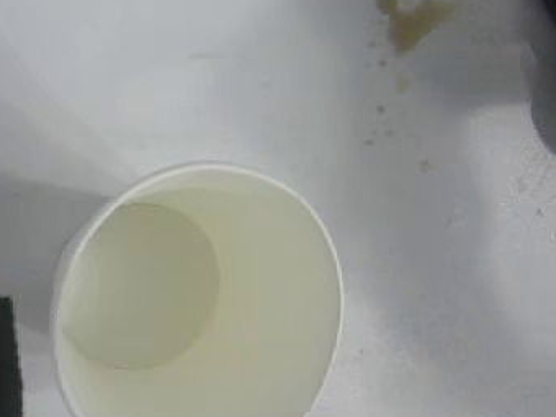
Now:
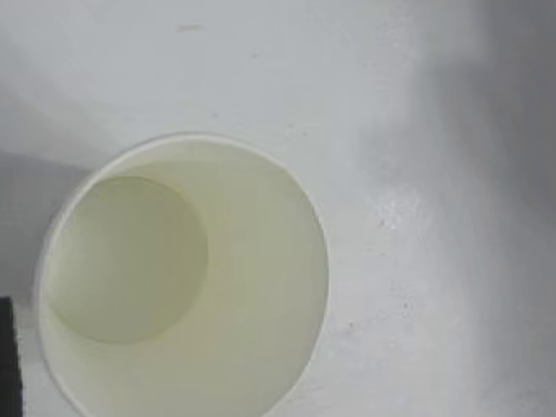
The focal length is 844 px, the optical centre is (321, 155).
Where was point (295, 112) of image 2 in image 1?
[306, 138]
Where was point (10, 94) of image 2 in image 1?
[26, 121]
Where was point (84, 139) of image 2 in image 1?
[98, 166]
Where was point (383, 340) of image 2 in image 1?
[394, 367]
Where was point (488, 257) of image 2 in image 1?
[498, 283]
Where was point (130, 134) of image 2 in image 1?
[143, 161]
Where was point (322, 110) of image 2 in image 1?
[334, 137]
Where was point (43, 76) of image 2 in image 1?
[58, 104]
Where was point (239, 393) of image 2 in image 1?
out of view
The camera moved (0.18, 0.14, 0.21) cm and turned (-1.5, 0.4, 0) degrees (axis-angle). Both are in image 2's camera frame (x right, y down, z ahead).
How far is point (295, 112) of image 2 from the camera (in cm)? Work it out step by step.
Same point in image 1: (306, 138)
Lens distortion: small
Corrected for the turn = (306, 138) rotated by (1.5, -0.4, 0) degrees = (300, 116)
Parallax in x = 300 - 295 = 5 px, too small to triangulate
Depth: about 27.5 cm
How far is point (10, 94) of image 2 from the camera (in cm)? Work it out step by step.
Same point in image 1: (26, 121)
Lens distortion: small
Corrected for the turn = (26, 121) rotated by (1.5, -0.4, 0) degrees = (19, 99)
Parallax in x = 19 - 10 = 9 px, too small to triangulate
Depth: about 23.8 cm
